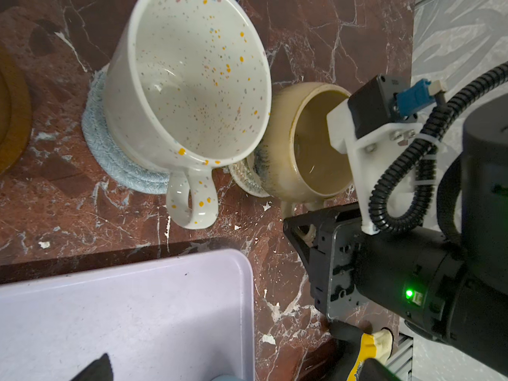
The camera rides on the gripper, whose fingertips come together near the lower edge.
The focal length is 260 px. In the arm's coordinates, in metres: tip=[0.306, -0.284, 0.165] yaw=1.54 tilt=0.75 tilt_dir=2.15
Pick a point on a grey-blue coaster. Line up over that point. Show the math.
Grey-blue coaster: pixel (108, 158)
Spot straight below the gripper: (122, 283)
Offset right in the picture ≈ -0.008 m
Offset up in the picture ≈ 0.095 m
Picture right, in the arm's axes = (cos(yaw), sin(yaw)) = (cos(1.54), sin(1.54)) = (0.031, 1.000)
Picture up, in the arm's axes = (-sin(yaw), cos(yaw)) = (-1.000, 0.031)
Move = offset right · picture right + offset up · picture up = -0.008 · (0.031, 1.000) + 0.095 · (-1.000, 0.031) = (-0.095, -0.005) m
Target = tip + move = (0.306, -0.284) + (-0.095, -0.005) = (0.211, -0.289) m
Length of the move = √((-0.095)² + (-0.005)²) = 0.095 m
Lined up before moving (within 0.02 m)? 0.095 ≥ 0.02, so no
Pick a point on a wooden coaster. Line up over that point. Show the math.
Wooden coaster: pixel (5, 130)
Spot straight below the gripper: (122, 283)
Offset right in the picture ≈ -0.067 m
Offset up in the picture ≈ 0.104 m
Picture right, in the arm's axes = (cos(yaw), sin(yaw)) = (cos(1.54), sin(1.54)) = (0.031, 1.000)
Picture up, in the arm's axes = (-sin(yaw), cos(yaw)) = (-1.000, 0.031)
Move = offset right · picture right + offset up · picture up = -0.067 · (0.031, 1.000) + 0.104 · (-1.000, 0.031) = (-0.106, -0.064) m
Target = tip + move = (0.306, -0.284) + (-0.106, -0.064) = (0.200, -0.348) m
Length of the move = √((-0.106)² + (-0.064)²) = 0.124 m
Lined up before moving (within 0.02 m)? 0.124 ≥ 0.02, so no
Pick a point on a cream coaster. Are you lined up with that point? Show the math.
Cream coaster: pixel (244, 183)
Spot straight below the gripper: (122, 283)
Offset right in the picture ≈ 0.127 m
Offset up in the picture ≈ 0.085 m
Picture right, in the arm's axes = (cos(yaw), sin(yaw)) = (cos(1.54), sin(1.54)) = (0.031, 1.000)
Picture up, in the arm's axes = (-sin(yaw), cos(yaw)) = (-1.000, 0.031)
Move = offset right · picture right + offset up · picture up = 0.127 · (0.031, 1.000) + 0.085 · (-1.000, 0.031) = (-0.081, 0.130) m
Target = tip + move = (0.306, -0.284) + (-0.081, 0.130) = (0.225, -0.154) m
Length of the move = √((-0.081)² + 0.130²) = 0.153 m
Lined up (within 0.02 m)? 0.153 ≥ 0.02, so no
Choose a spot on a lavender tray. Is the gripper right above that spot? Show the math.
Lavender tray: pixel (49, 335)
Spot straight below the gripper: (122, 283)
Offset right in the picture ≈ -0.050 m
Offset up in the picture ≈ -0.028 m
Picture right, in the arm's axes = (cos(yaw), sin(yaw)) = (cos(1.54), sin(1.54)) = (0.031, 1.000)
Picture up, in the arm's axes = (-sin(yaw), cos(yaw)) = (-1.000, 0.031)
Move = offset right · picture right + offset up · picture up = -0.050 · (0.031, 1.000) + (-0.028) · (-1.000, 0.031) = (0.026, -0.051) m
Target = tip + move = (0.306, -0.284) + (0.026, -0.051) = (0.332, -0.335) m
Length of the move = √(0.026² + (-0.051)²) = 0.057 m
Lined up (within 0.02 m)? 0.057 ≥ 0.02, so no
